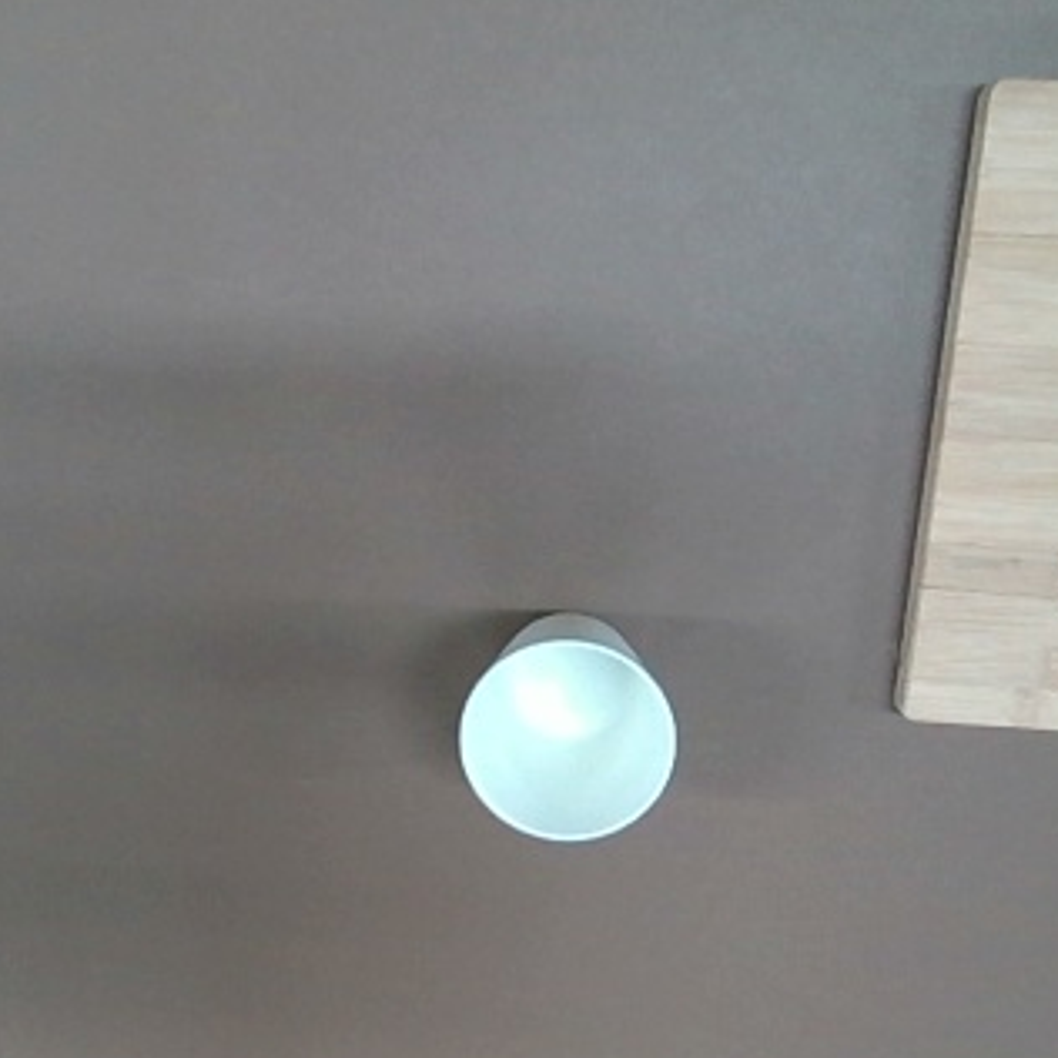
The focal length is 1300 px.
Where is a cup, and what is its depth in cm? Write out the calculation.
Pixel: (570, 731)
Opposite edges: (493, 811), (640, 665)
Size in the image = √((640 - 493)² + (811 - 665)²) = 207 px
True size ≈ 7.8 cm
Distance = focal length · true size / size in the image = 1300 · 7.8 / 207 = 49.0 cm
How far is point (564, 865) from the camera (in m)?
0.566
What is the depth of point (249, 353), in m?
0.514
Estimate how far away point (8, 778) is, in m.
0.571
